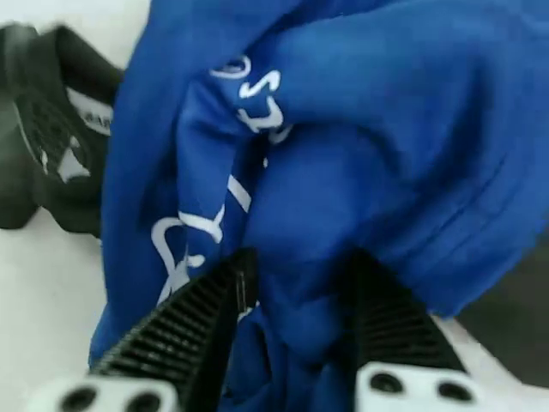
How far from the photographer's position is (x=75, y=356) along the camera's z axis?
8.42 inches

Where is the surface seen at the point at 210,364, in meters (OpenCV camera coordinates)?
(-0.015, 0.037, 0.092)

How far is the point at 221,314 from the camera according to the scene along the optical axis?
0.338 ft

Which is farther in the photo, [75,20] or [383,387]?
[75,20]

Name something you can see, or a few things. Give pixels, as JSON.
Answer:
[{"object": "blue shirt", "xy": [386, 129]}, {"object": "black shirt", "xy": [52, 129]}]

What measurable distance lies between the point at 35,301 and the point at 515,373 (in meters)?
0.237

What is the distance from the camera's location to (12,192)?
20.8 cm

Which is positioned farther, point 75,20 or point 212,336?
point 75,20

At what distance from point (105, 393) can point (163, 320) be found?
0.025 m

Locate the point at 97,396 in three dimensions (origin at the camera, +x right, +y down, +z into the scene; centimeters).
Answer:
(-3.2, 3.5, 7.1)

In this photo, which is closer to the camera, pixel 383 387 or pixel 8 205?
pixel 383 387

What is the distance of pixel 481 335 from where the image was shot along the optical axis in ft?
0.498

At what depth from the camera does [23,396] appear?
229mm

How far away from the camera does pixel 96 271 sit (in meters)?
0.206

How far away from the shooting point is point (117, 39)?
0.183 metres

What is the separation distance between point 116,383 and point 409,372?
56 mm

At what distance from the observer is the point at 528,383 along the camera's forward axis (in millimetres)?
149
